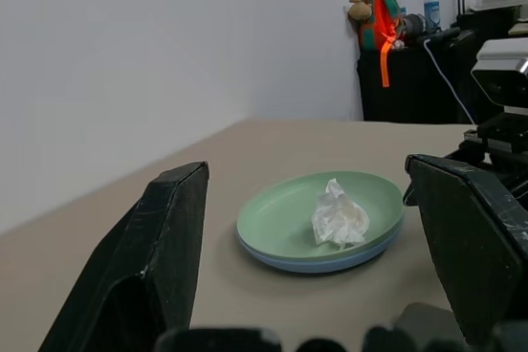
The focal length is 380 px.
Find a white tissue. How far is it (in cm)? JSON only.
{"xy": [340, 221], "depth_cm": 39.9}
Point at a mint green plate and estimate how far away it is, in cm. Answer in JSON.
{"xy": [274, 224], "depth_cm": 44.2}
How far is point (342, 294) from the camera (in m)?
0.32
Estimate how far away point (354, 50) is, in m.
1.27
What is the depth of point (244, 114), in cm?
96.3
